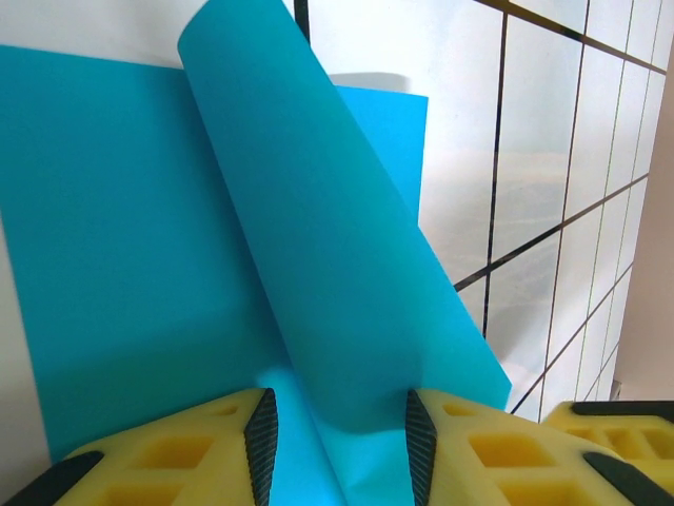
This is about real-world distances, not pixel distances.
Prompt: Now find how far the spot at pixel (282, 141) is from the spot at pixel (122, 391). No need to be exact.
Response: Straight-line distance, the spot at pixel (122, 391) to the spot at pixel (282, 141): 2 inches.

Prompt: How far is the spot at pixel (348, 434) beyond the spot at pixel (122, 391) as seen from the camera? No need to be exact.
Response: Relative to the spot at pixel (122, 391), the spot at pixel (348, 434) is further back by 1 inch.

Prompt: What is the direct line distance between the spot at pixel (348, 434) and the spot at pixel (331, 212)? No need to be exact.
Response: The distance separating the spot at pixel (348, 434) and the spot at pixel (331, 212) is roughly 2 inches.

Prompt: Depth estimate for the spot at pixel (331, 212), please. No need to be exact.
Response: From the lens, the spot at pixel (331, 212) is about 3 inches away.

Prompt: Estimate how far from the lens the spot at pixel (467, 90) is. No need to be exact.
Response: From where the picture was taken, the spot at pixel (467, 90) is about 5 inches away.

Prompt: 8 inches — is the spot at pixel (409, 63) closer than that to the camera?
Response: Yes.

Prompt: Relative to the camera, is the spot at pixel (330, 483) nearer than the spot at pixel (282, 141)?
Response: No.

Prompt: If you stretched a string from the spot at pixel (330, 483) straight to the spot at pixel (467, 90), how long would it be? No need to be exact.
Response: A string stretched from the spot at pixel (330, 483) to the spot at pixel (467, 90) would measure 5 inches.

